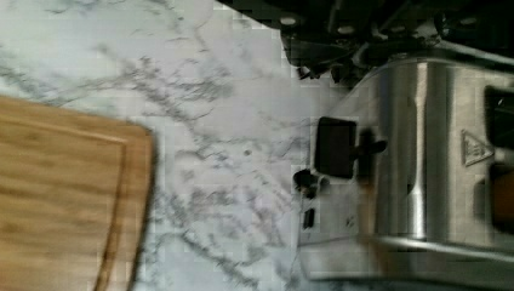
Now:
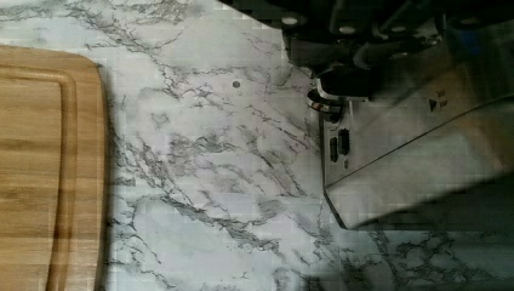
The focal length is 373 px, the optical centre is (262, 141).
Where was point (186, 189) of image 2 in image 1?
[197, 231]
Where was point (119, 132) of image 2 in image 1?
[157, 183]
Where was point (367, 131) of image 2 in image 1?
[322, 220]
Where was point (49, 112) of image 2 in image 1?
[112, 166]
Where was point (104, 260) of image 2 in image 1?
[133, 277]
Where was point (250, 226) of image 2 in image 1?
[239, 265]
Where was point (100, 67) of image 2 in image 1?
[150, 132]
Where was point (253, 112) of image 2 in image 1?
[256, 176]
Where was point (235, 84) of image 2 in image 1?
[246, 152]
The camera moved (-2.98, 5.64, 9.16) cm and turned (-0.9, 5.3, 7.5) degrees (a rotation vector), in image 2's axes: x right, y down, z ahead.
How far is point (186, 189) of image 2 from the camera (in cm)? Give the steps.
Match in image 1: (197, 231)
Lens distortion: small
With the camera's turn undone = (197, 231) rotated by (0.9, -5.3, -7.5) degrees = (173, 237)
Shift in y = 237 - 189 = 48 px
Pixels from centre = 237 - 141 = 96 px
Depth = (focal length * move down - pixels from centre * move ahead) / shift = (373 * 5.64 - 96 * 9.16) / 48 = (2103.72 - 879.36) / 48 = 1224.36 / 48 = 25.5 cm
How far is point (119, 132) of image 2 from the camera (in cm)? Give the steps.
Match in image 1: (157, 183)
Lens distortion: small
With the camera's turn undone = (157, 183) rotated by (0.9, -5.3, -7.5) degrees = (125, 194)
Shift in y = 194 - 132 = 62 px
Pixels from centre = 194 - 141 = 53 px
Depth = (focal length * move down - pixels from centre * move ahead) / shift = (373 * 5.64 - 53 * 9.16) / 62 = (2103.72 - 485.48) / 62 = 1618.24 / 62 = 26.1 cm
